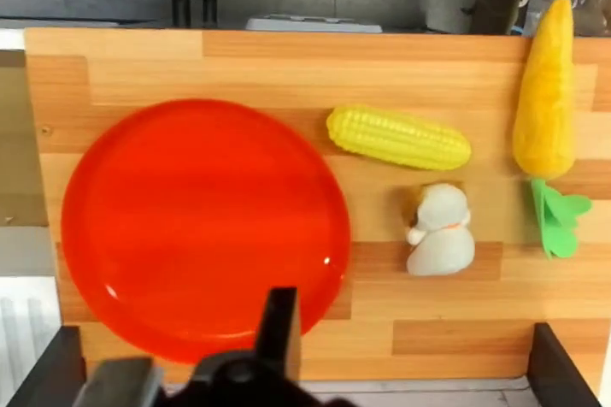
Prompt: Teleop here, how wide is the yellow corn cob at (397, 137) so I can set the jaws?
Response: about 3 cm

Prompt: how big is the yellow corn cob at (397, 137) lengthwise
Response: about 9 cm

Prompt: Say the depth of the round orange-red plate at (205, 227).
Response: about 42 cm

Prompt: Where along the depth axis is the yellow corn cob at (397, 137), counting from the camera?
Response: about 38 cm

Prompt: Judging from the image, how far is the round orange-red plate at (205, 227) from the yellow corn cob at (397, 137)?
Response: about 14 cm

